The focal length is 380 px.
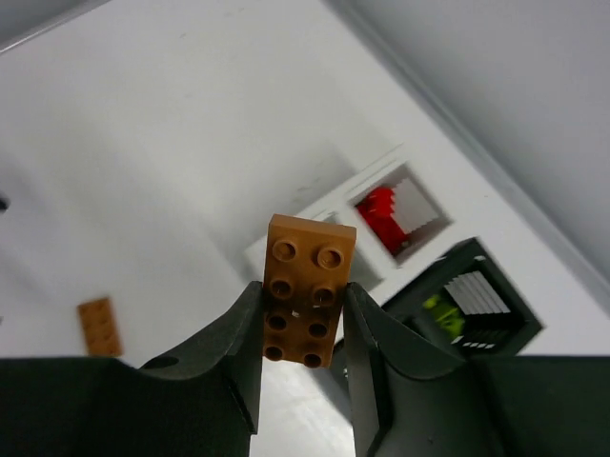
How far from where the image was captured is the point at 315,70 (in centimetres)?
51.4

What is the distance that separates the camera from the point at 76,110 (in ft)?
1.440

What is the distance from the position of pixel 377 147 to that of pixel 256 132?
6.38 inches

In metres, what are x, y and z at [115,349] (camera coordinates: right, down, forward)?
(-0.202, 0.120, 0.383)

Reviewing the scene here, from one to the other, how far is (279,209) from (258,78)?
0.600 feet

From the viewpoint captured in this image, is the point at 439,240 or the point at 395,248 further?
the point at 395,248

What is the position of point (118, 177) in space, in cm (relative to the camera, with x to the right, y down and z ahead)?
(-22.3, -6.4, 43.1)

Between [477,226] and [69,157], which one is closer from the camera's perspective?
[69,157]

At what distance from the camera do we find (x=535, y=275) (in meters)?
0.510

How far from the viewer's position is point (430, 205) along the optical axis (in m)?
0.367

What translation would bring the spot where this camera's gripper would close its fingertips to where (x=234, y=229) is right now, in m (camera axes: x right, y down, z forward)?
(-0.088, -0.025, 0.294)

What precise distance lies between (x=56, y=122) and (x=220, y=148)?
188mm

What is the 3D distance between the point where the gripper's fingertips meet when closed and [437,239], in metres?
0.232

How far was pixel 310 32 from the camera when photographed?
52.8 cm

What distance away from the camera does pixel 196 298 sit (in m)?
0.418

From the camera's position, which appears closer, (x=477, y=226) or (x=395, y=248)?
(x=395, y=248)

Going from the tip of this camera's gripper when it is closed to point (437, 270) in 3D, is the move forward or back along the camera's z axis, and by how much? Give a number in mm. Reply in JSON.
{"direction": "forward", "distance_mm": 193}

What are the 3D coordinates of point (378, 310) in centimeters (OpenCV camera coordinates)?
(1.8, 2.1, 10.3)

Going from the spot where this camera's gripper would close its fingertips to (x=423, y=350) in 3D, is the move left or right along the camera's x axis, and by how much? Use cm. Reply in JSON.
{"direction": "right", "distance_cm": 2.3}

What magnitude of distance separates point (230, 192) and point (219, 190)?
13 millimetres

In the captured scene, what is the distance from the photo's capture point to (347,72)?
0.524 metres

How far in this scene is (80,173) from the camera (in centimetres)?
42.3

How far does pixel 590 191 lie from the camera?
487 millimetres

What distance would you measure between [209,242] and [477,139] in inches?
16.40

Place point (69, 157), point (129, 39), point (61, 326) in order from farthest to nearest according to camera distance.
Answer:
point (129, 39), point (69, 157), point (61, 326)

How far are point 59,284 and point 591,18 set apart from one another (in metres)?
0.607

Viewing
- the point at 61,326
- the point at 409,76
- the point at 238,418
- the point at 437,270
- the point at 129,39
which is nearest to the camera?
the point at 238,418
